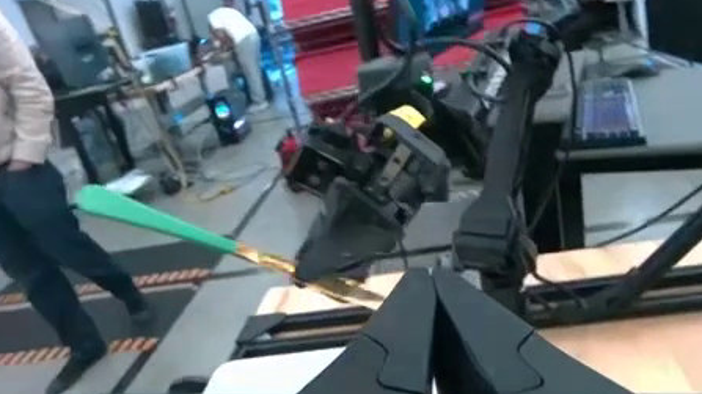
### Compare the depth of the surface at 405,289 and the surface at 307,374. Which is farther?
surface at 307,374

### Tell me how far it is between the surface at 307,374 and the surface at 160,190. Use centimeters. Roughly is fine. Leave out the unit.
407

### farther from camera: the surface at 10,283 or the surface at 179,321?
surface at 10,283

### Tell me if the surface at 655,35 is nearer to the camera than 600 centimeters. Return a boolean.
True

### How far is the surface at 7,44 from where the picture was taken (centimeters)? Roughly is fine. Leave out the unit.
186

